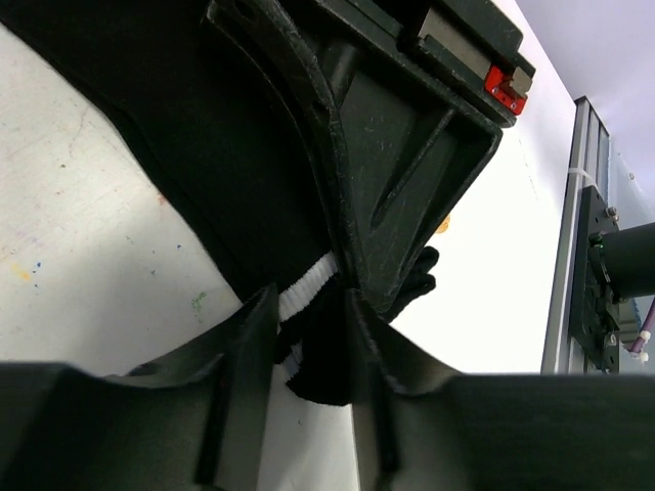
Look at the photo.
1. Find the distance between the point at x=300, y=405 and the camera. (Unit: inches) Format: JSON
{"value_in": 6.1}
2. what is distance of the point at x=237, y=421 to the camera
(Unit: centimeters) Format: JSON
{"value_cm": 9.1}
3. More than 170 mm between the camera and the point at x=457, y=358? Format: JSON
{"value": true}
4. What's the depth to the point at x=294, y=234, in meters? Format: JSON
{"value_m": 0.170}
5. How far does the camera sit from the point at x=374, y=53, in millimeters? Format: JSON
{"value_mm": 116}
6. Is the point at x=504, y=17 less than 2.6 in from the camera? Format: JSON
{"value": false}
